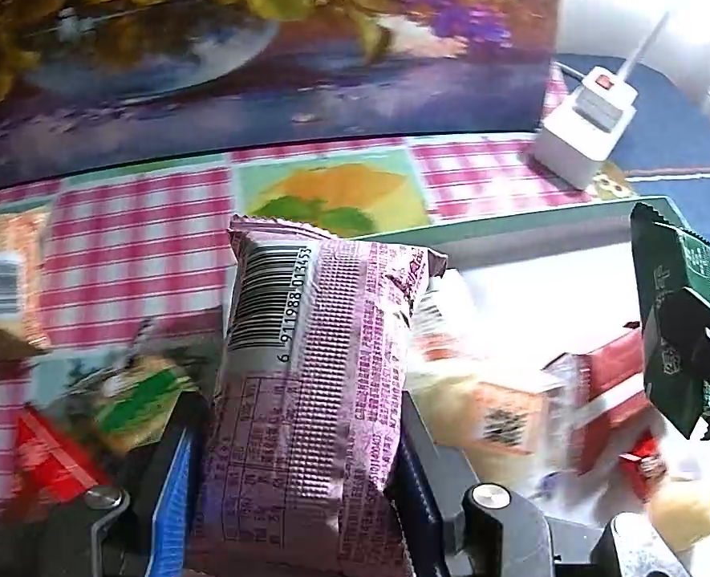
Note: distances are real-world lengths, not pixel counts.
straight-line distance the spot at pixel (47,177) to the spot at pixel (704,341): 15.2 in
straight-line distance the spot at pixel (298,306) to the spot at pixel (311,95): 9.2 in
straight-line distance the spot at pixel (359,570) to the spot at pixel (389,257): 3.0 in
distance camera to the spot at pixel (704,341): 4.9 in
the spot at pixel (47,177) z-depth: 11.8 in
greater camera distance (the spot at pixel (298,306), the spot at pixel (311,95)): the spot at pixel (311,95)
